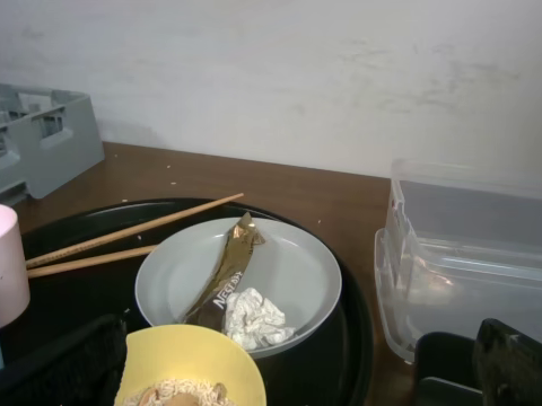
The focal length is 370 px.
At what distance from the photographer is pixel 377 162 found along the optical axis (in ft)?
1.97

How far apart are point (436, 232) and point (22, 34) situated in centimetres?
72.1

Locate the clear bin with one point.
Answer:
(527, 259)

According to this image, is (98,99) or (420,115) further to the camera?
(98,99)

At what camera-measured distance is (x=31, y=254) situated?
387 mm

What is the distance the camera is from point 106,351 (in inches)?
3.52

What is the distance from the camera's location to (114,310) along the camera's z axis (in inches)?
12.92

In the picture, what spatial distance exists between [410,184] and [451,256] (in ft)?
0.33

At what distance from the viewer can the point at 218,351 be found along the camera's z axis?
0.24 metres

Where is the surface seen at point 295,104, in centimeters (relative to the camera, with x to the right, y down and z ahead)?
(4.0, -15.9, 58.7)

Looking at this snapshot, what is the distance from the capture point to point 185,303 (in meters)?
0.34

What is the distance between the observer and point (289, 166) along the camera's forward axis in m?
0.63

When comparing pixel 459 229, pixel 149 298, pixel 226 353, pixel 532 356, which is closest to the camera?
pixel 532 356

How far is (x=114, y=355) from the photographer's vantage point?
0.09m

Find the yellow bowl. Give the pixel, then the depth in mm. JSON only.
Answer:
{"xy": [184, 372], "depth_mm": 252}

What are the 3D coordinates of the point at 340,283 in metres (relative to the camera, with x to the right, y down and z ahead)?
(0.063, 0.072, 0.325)

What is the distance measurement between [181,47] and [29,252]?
37.1 centimetres

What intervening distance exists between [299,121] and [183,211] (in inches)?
10.37

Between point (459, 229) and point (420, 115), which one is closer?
point (459, 229)
